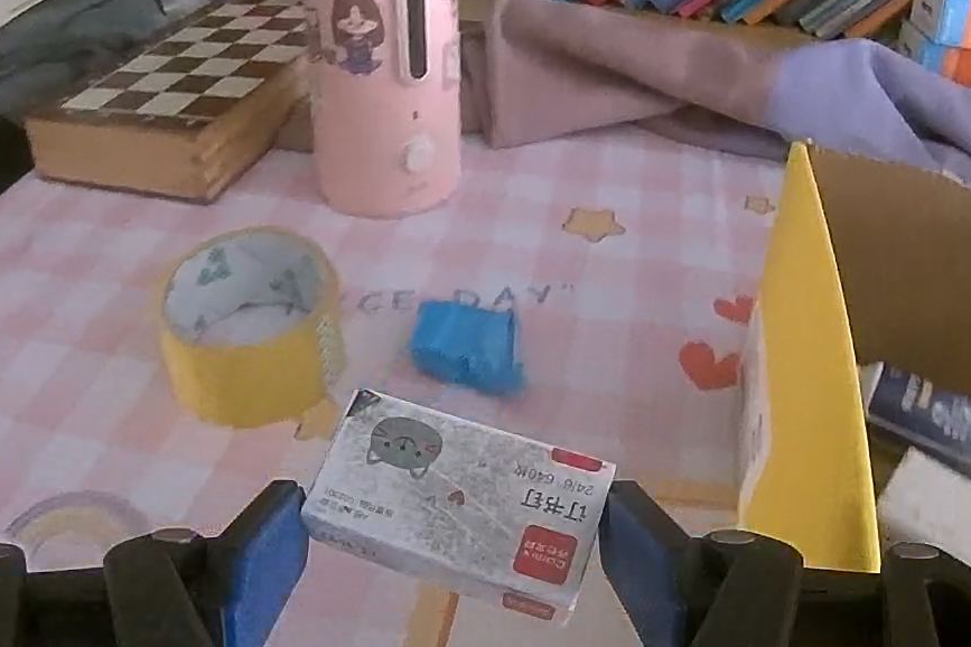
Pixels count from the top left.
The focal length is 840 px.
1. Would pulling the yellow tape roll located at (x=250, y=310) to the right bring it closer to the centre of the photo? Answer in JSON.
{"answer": "yes"}
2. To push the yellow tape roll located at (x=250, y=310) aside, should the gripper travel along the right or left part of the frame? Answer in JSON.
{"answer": "left"}
